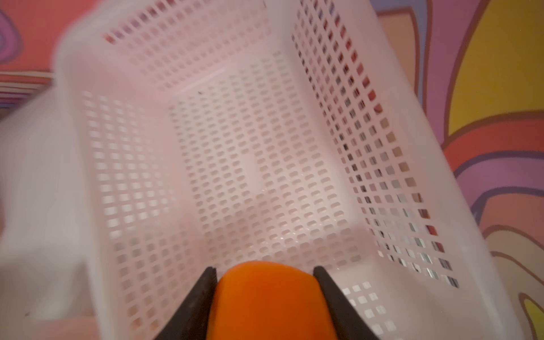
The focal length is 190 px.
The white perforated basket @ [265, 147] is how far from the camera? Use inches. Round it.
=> It's 10 in away.
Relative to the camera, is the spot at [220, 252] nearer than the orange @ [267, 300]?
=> no
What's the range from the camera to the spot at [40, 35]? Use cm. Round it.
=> The depth is 30 cm.
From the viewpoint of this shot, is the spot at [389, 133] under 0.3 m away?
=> yes
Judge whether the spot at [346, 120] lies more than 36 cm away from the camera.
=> no
